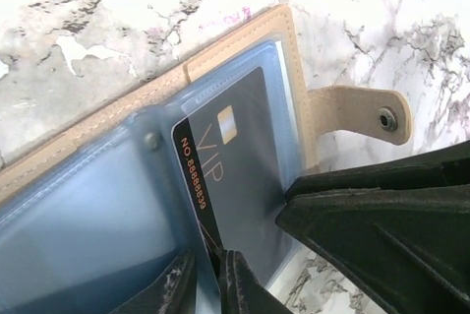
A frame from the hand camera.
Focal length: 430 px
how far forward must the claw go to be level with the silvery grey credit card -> 31 mm
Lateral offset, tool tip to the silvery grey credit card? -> right by 5 mm
